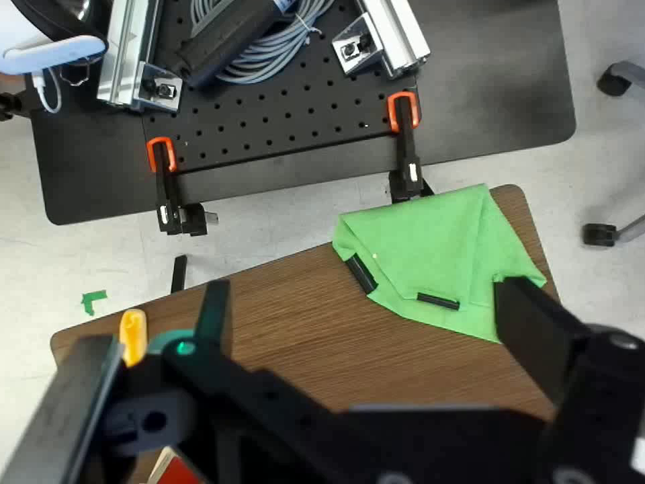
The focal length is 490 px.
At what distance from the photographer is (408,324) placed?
0.61m

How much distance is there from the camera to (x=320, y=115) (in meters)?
0.55

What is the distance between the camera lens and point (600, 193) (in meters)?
1.25

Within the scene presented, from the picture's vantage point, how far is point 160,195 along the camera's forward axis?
21.42 inches

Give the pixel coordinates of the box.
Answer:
(177,472)

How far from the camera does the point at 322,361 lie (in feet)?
2.03

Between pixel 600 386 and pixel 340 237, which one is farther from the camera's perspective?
pixel 340 237

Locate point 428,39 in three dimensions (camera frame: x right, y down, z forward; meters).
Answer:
(0.117, -0.224, 0.557)

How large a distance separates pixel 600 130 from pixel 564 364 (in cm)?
130.7

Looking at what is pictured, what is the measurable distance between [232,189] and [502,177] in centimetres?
89.5

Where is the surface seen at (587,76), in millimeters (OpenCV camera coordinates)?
(637, -401, 1244)

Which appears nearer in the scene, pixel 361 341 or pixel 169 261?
pixel 361 341

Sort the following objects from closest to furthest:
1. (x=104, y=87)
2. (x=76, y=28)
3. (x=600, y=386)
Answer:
(x=600, y=386), (x=76, y=28), (x=104, y=87)

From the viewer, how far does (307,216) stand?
135.7 centimetres

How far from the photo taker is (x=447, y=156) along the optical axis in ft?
1.85

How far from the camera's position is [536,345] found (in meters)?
0.14

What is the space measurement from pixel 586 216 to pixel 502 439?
4.326 ft

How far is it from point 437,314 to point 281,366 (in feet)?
0.66
